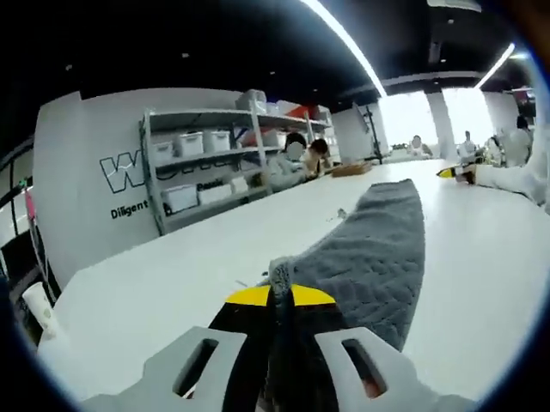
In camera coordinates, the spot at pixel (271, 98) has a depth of 148.5 inches.
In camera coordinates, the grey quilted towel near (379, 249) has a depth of 8.6 inches.
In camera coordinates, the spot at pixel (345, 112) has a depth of 220.7 inches.
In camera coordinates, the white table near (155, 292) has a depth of 9.1 inches.
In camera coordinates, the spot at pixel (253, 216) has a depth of 25.7 inches.
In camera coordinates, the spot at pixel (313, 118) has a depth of 195.2 inches.
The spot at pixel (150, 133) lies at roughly 71.8 inches from the camera.
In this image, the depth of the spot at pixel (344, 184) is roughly 35.2 inches.
